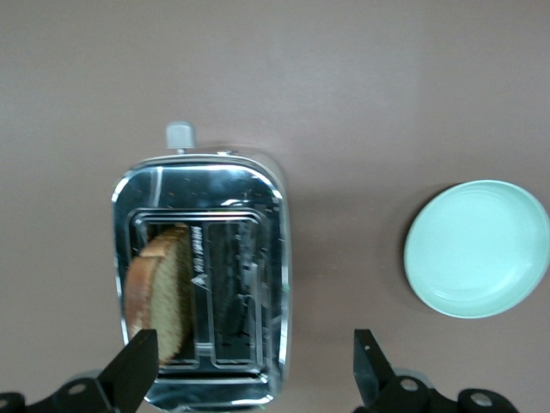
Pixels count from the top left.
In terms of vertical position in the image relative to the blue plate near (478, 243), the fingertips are further down.
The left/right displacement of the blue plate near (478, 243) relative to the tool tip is 11.6 in to the right.
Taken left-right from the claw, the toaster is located 1.3 in to the left.
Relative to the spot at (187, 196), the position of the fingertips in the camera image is lower.
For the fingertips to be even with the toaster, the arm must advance 4.7 in.
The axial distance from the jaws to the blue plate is 12.0 in.
